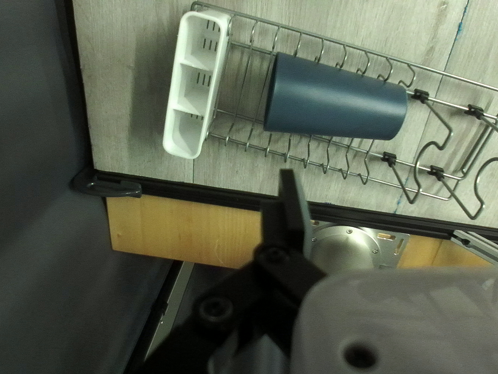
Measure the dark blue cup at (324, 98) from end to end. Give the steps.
Real span ≈ 15.3 cm
Opposite edges: (268, 90), (406, 111)
Span in pixels = sqrt((406 - 268)^2 + (111 - 90)^2) = 140 px
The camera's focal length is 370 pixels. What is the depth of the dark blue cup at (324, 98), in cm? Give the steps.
Distance = focal length * real span / span in pixels = 370 * 15.3 / 140 = 40.4 cm
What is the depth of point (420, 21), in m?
0.43
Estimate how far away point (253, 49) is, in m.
0.46
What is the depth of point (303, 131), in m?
0.42
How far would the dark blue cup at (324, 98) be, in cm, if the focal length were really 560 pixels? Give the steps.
Distance = focal length * real span / span in pixels = 560 * 15.3 / 140 = 61.2 cm
